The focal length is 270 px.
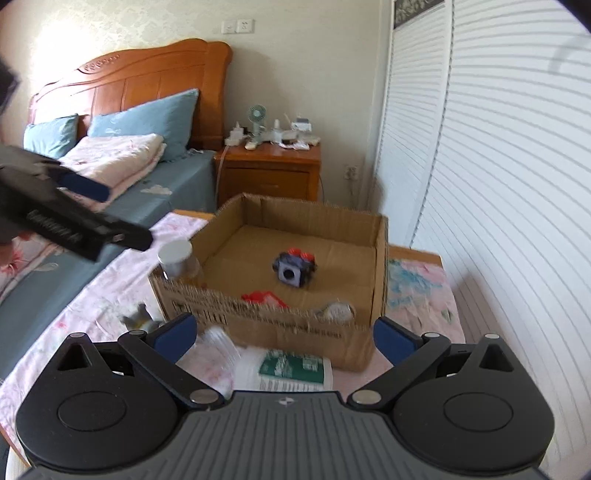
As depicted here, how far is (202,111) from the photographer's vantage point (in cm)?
122.0

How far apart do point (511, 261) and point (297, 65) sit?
1361 mm

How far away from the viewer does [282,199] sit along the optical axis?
0.457 meters

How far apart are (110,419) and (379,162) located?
4.988 ft

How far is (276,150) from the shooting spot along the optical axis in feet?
3.984

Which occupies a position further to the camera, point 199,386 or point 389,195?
point 389,195

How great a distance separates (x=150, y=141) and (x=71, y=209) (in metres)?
1.113

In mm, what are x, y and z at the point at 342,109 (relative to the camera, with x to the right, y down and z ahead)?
(305, -780, 1336)

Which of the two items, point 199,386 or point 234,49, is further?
point 234,49

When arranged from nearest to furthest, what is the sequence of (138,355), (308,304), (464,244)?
(138,355)
(308,304)
(464,244)

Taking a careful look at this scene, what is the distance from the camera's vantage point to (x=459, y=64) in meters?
0.452

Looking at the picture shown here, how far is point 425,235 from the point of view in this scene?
720 millimetres

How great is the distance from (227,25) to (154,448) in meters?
1.671

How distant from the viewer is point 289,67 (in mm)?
1221

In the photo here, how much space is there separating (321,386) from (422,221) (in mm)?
686

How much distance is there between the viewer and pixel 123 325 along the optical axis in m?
0.311

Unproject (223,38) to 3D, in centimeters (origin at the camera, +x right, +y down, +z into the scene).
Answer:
(-34.0, -116.0, 113.4)

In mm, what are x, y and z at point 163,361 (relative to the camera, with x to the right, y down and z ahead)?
(-35, 31, 69)

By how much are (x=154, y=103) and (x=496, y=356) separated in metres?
1.500

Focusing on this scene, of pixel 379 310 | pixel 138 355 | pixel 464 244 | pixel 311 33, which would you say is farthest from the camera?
pixel 311 33

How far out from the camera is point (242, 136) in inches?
50.54

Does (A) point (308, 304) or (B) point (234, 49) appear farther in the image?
(B) point (234, 49)

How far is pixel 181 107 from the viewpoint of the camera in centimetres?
112.1
